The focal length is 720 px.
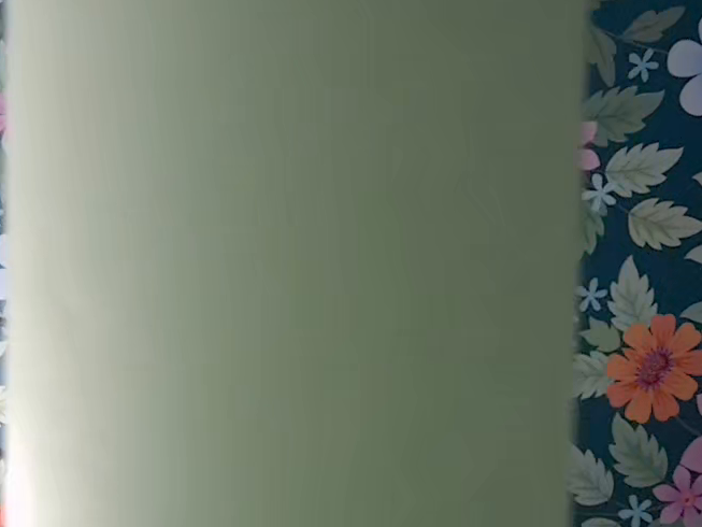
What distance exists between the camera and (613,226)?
2.519ft

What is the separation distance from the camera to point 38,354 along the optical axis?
0.07 m

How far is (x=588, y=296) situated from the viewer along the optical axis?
2.527ft

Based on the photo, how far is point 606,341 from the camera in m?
0.77
